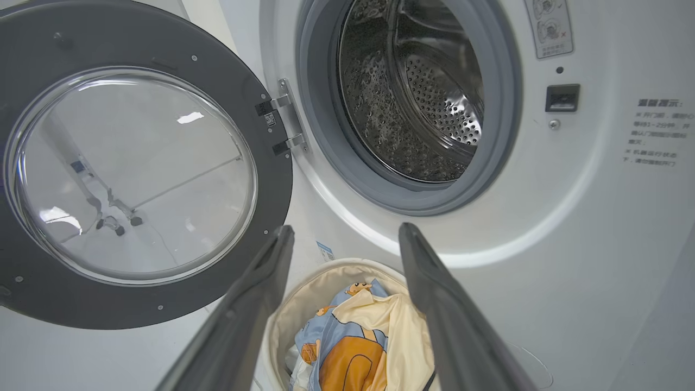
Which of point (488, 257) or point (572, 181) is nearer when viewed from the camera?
point (572, 181)

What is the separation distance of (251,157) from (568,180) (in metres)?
0.423

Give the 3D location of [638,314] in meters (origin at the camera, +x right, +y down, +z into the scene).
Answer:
(0.271, 0.112, 0.229)

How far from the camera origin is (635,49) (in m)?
0.156

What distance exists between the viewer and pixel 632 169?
0.186 m

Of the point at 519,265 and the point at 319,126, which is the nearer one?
the point at 519,265

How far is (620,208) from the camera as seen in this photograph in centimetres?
20.3

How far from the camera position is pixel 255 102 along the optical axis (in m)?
0.432

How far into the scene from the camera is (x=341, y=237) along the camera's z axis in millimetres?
588

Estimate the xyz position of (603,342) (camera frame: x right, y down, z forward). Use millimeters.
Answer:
(275, 160, 268)

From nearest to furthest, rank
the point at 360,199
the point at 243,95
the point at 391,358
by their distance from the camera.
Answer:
the point at 391,358
the point at 243,95
the point at 360,199

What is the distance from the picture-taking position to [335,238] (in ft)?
2.003

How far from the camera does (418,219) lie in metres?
0.417

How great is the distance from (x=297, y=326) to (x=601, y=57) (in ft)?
1.722

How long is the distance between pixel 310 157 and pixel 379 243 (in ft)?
0.714

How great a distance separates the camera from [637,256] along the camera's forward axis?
20.9 centimetres

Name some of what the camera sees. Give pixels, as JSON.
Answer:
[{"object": "washing machine door", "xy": [162, 294]}]

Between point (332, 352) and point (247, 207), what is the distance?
10.78 inches
